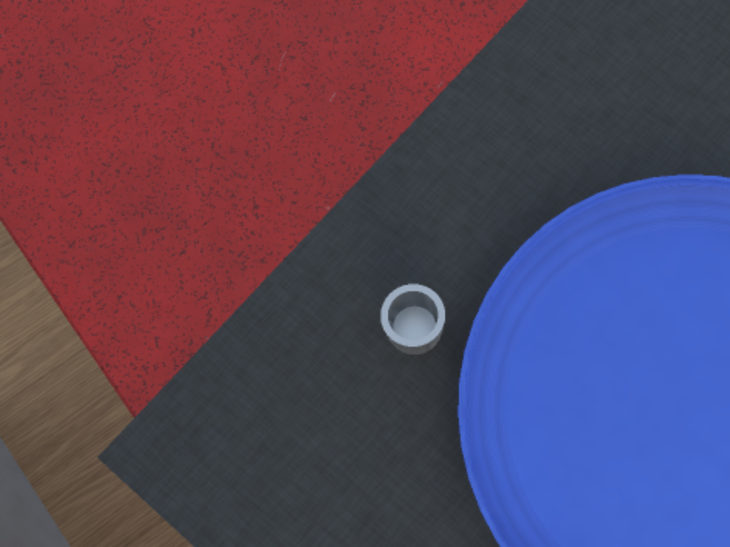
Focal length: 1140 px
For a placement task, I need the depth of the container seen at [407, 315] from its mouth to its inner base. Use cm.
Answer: 2.5
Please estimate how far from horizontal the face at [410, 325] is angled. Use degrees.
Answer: 0
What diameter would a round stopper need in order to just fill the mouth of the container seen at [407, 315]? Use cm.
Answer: 2.6
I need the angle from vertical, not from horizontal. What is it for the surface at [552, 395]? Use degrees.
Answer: 90
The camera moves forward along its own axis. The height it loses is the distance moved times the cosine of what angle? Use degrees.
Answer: 17
